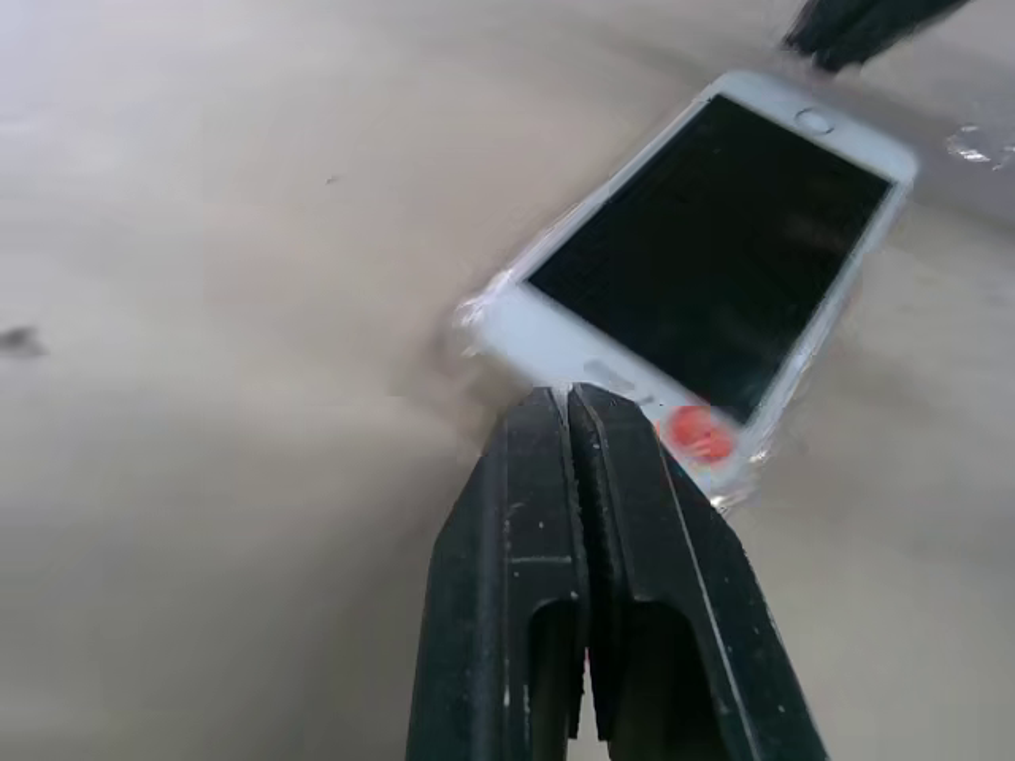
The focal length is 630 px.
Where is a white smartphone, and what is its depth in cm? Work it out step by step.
Position in the image: (689, 289)
Endpoints: (598, 189), (826, 333)
Apparent span = √((826 − 598)² + (333 − 189)²) = 270 px
Physical span ≈ 5.8 cm
Depth = focal length × physical span ÷ apparent span = 630 × 5.8 ÷ 270 = 13.5 cm
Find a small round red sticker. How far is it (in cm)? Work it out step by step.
Position in the image: (695, 432)
Endpoints: (679, 410), (718, 460)
Apparent span = √((718 − 679)² + (460 − 410)²) = 63 px
Physical span ≈ 1.1 cm
Depth = focal length × physical span ÷ apparent span = 630 × 1.1 ÷ 63 = 11.0 cm
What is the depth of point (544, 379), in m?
0.110
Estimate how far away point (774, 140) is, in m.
0.165
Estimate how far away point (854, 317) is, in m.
0.134
